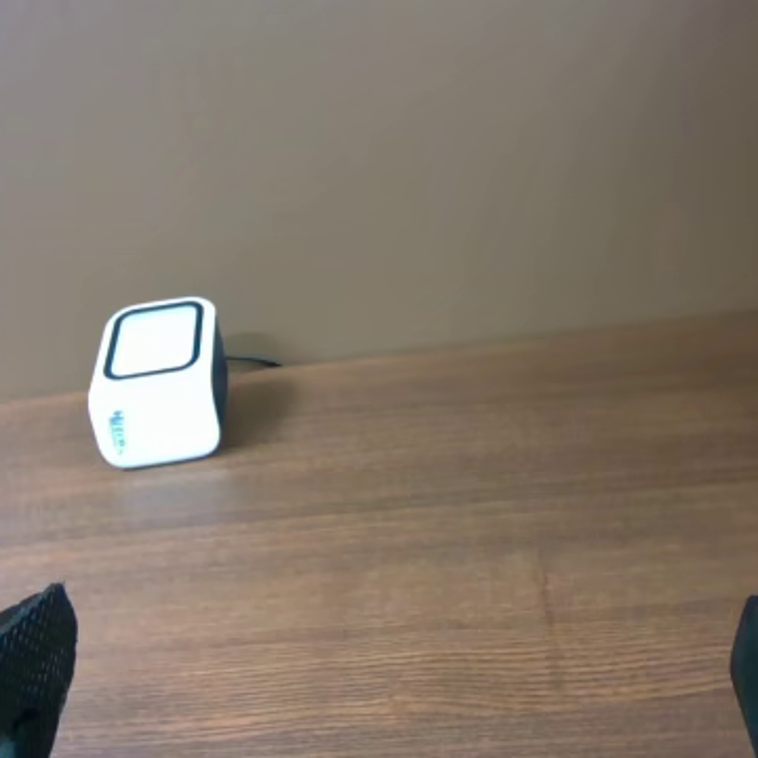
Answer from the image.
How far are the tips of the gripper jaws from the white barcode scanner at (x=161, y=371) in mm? 439 mm
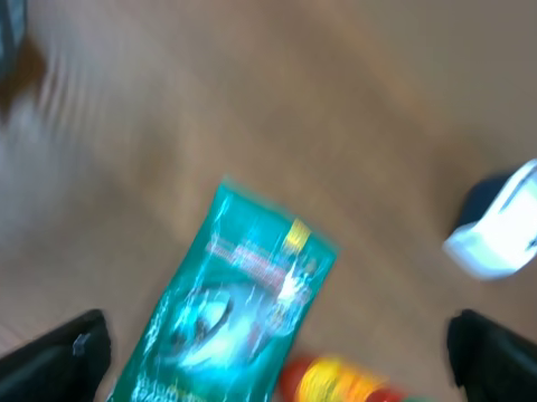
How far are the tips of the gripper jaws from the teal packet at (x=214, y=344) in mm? 235 mm
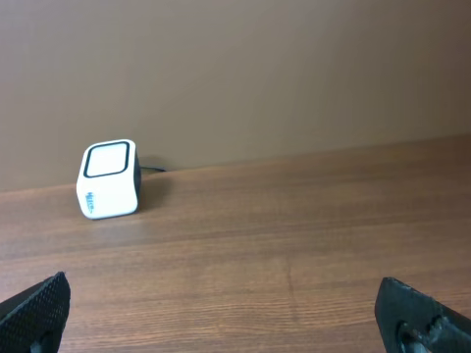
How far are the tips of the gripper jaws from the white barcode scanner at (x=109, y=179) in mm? 429 mm
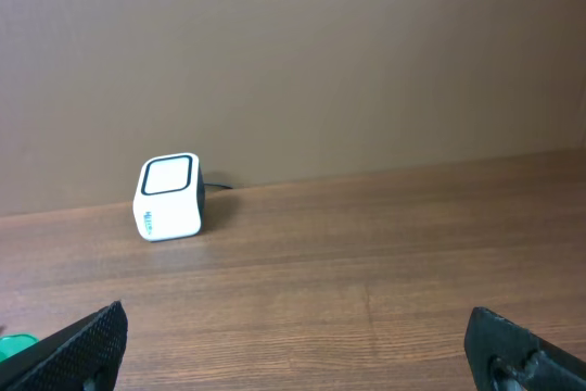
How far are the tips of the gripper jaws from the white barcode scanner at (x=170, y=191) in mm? 438 mm
